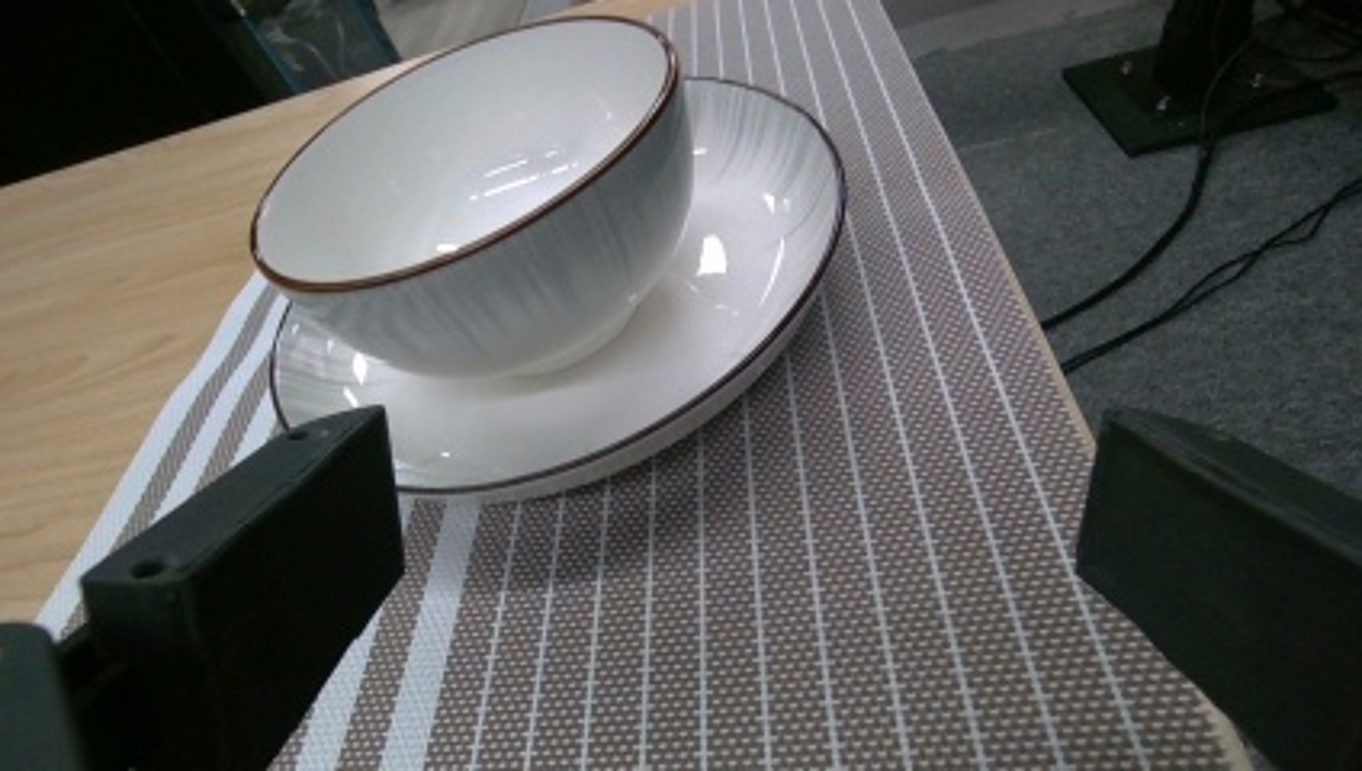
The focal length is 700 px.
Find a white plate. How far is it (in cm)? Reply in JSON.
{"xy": [512, 438], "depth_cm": 19.9}
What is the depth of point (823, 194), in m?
0.199
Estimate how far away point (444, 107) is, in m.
0.224
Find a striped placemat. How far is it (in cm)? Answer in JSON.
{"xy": [798, 602], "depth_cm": 15.3}
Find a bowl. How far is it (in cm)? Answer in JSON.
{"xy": [470, 216], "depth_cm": 23.4}
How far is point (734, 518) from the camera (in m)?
0.171
